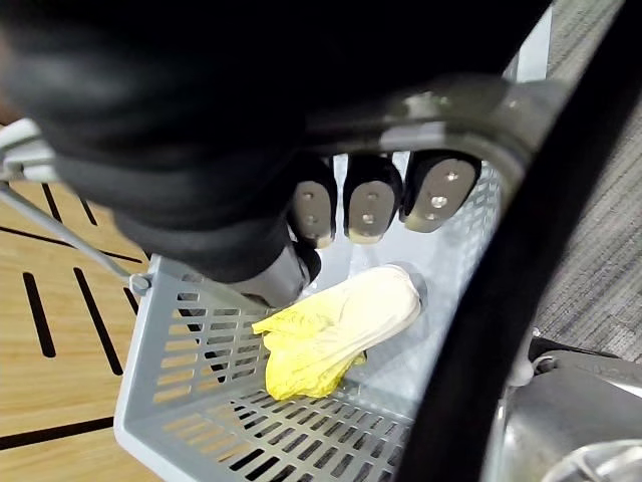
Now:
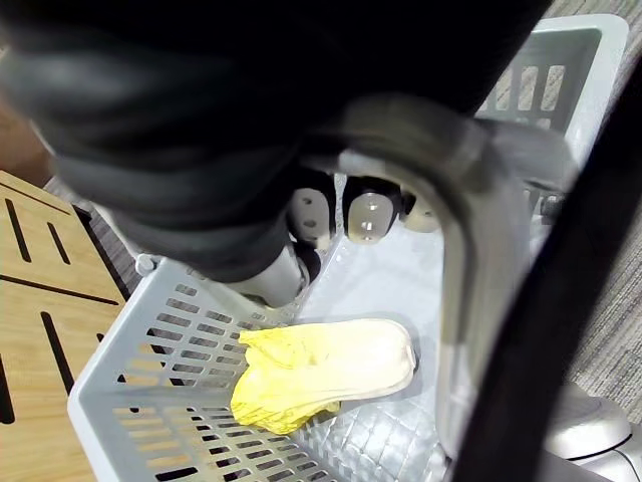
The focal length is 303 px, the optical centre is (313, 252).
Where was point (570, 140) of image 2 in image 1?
hidden
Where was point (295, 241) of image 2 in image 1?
on the gripper
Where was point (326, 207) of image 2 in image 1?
on the gripper
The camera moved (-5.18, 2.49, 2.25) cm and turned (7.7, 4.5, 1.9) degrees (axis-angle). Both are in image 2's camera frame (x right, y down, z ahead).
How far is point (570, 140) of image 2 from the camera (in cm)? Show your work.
In image 1: hidden, so can't triangulate
Estimated depth ≈ 15.4 cm
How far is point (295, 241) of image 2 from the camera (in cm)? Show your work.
In image 1: it moves with the camera, so can't triangulate
Estimated depth ≈ 10.6 cm
